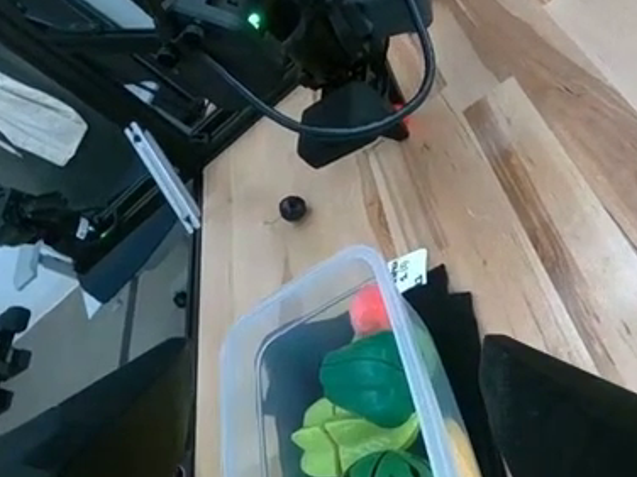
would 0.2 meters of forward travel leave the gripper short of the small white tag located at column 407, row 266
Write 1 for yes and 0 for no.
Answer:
1
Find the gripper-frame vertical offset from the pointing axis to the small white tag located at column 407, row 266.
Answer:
down by 0.081 meters
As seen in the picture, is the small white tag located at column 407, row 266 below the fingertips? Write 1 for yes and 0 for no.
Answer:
0
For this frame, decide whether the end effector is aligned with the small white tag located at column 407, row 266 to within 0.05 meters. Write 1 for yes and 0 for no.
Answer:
0
